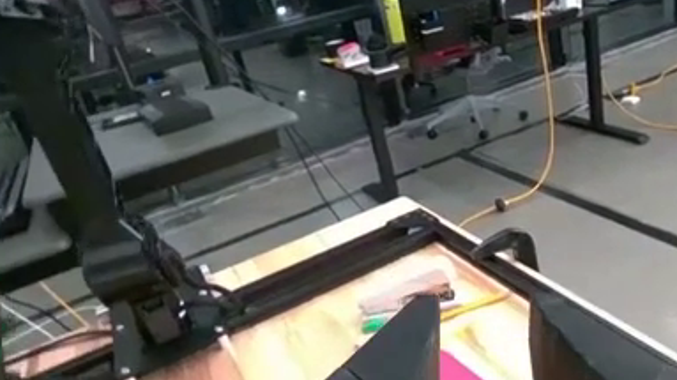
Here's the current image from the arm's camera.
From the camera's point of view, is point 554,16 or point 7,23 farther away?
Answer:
point 554,16
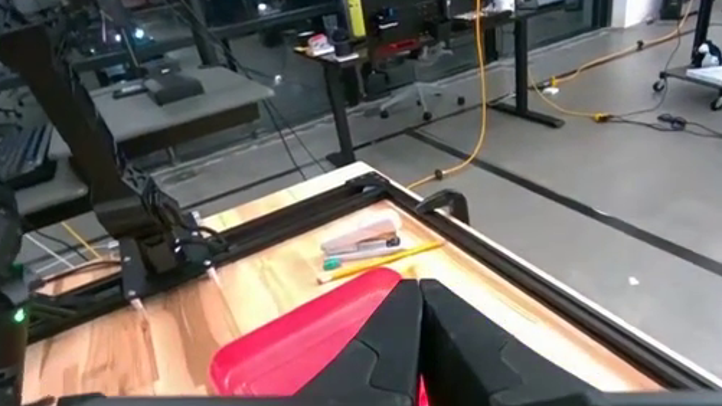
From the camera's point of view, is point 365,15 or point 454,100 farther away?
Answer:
point 454,100
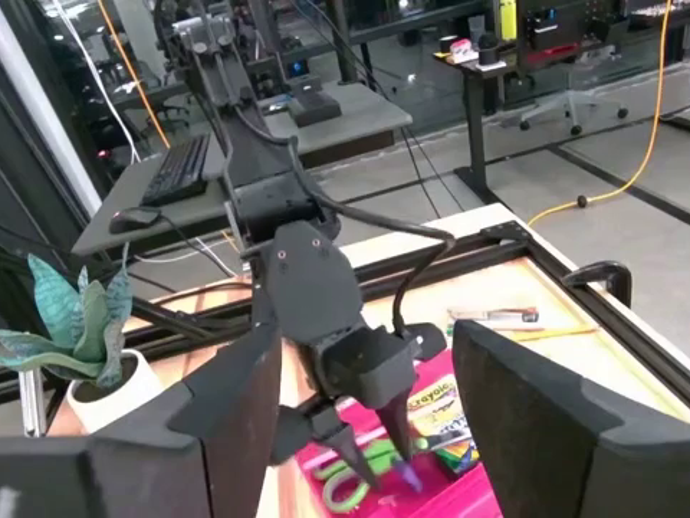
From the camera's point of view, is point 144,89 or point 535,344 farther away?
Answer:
point 144,89
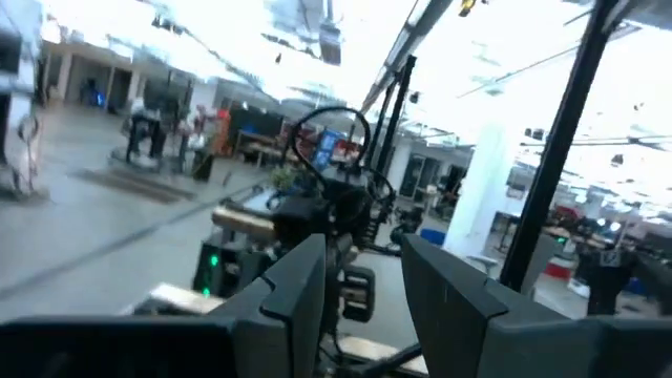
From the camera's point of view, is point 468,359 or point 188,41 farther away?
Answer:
point 188,41
